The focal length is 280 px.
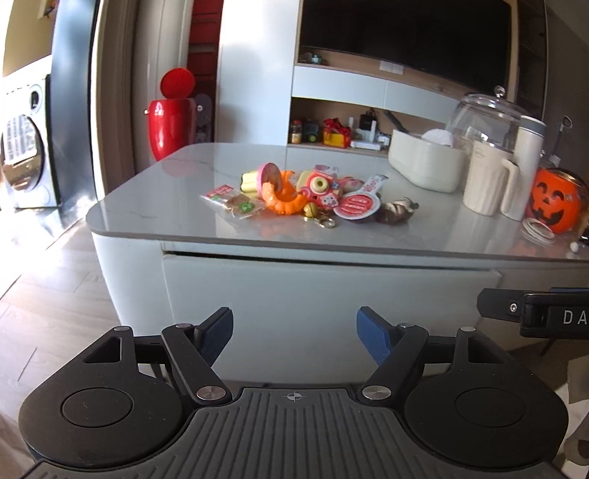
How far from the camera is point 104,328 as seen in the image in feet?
2.017

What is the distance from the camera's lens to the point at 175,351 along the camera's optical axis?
77 millimetres

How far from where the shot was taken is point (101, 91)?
3.413 feet

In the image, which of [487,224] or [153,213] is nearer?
[153,213]

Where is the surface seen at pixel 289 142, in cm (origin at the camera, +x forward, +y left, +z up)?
(172.2, 3.2, 61.9)

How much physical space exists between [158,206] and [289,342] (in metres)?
0.259

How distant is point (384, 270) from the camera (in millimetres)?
311

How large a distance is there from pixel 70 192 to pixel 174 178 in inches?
54.47

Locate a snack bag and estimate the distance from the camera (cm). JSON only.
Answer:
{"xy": [232, 200], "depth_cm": 36.3}

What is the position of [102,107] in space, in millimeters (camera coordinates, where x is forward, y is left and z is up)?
(1091, 991, 688)

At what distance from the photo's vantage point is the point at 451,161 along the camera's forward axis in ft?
1.656

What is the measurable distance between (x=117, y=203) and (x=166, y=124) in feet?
3.425

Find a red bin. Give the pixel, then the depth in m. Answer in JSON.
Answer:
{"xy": [171, 115], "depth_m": 1.189}

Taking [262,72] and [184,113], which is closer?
[184,113]

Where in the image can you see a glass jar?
(483, 115)

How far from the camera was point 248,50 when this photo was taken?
4.507 ft

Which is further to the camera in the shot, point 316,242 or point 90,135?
point 90,135

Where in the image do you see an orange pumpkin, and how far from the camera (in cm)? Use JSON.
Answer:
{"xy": [285, 195], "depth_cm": 36.0}

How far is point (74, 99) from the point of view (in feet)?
3.308

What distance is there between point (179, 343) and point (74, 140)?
1.662m

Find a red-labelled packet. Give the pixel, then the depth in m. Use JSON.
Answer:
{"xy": [358, 206], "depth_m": 0.360}

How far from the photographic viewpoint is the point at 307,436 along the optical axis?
0.047 m
